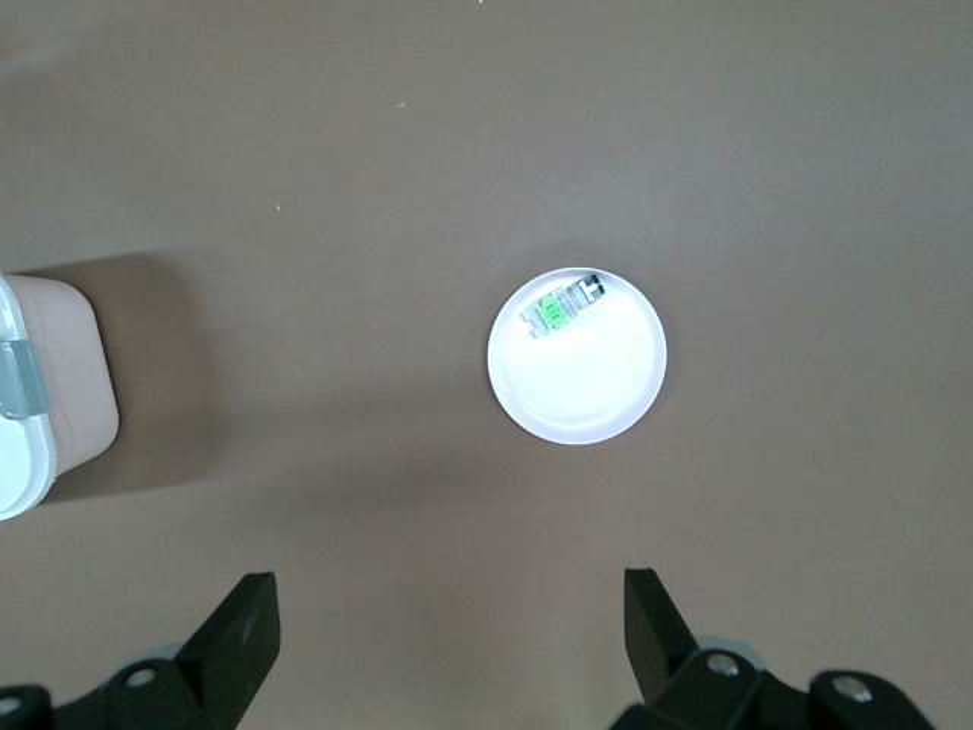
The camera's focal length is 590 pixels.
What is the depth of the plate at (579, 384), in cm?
61.3
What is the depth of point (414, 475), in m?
0.650
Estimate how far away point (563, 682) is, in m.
0.677
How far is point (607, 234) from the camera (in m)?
0.609
